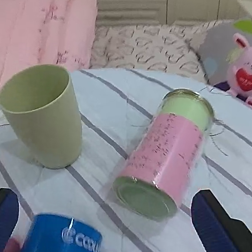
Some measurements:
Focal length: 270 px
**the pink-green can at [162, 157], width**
For the pink-green can at [162, 157], the width is 5.4 centimeters.

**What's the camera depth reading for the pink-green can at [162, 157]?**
Measured from the camera, the pink-green can at [162, 157] is 22.8 centimeters away.

